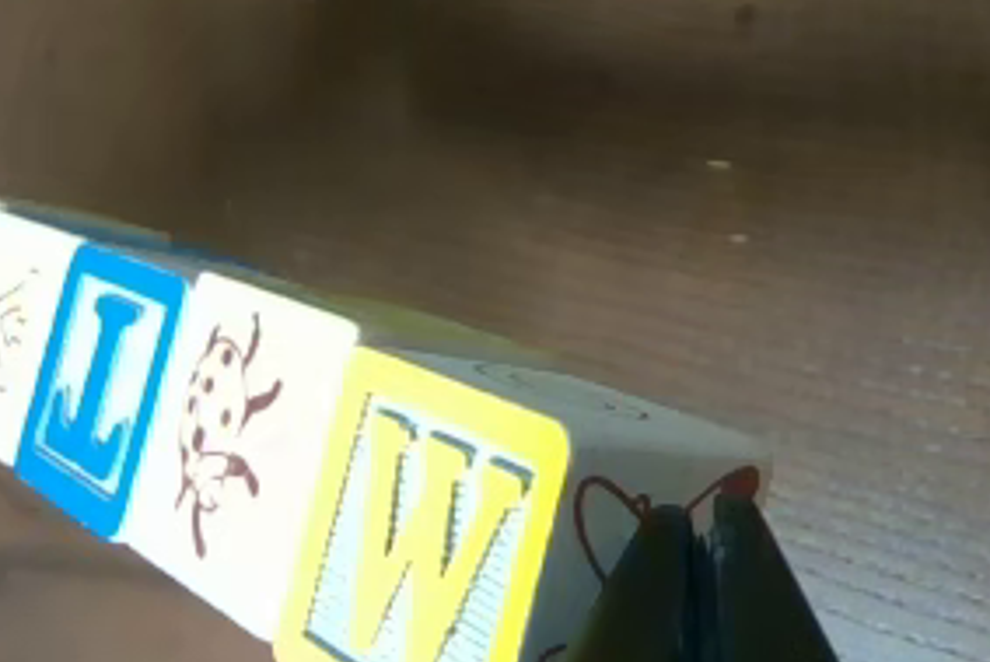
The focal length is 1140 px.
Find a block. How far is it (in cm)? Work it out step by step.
Location: (253, 376)
Edges: (195, 590), (279, 297)
Size in the image = sqrt((279 - 195)^2 + (590 - 297)^2) = 305 px
Real size ≈ 3.2 cm
Depth = focal length * real size / size in the image = 1140 * 3.2 / 305 = 12.0 cm
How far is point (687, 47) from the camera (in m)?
0.265
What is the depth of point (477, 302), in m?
0.273
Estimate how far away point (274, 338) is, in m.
0.120
